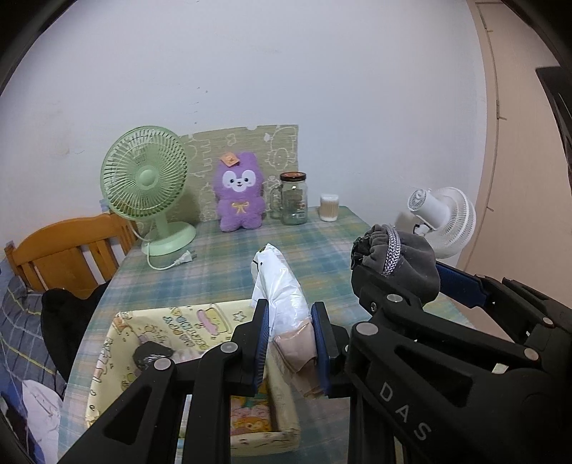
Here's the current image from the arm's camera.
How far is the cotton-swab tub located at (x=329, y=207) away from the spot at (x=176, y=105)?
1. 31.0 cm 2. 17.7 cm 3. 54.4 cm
3. 54.4 cm
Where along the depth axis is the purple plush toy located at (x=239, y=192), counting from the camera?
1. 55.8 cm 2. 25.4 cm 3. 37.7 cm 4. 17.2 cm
1. 55.8 cm
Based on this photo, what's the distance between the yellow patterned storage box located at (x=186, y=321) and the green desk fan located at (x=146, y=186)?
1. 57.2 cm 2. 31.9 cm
2. 31.9 cm
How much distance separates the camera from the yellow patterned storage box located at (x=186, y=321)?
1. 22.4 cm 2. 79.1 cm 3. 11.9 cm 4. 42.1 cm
1. 22.4 cm
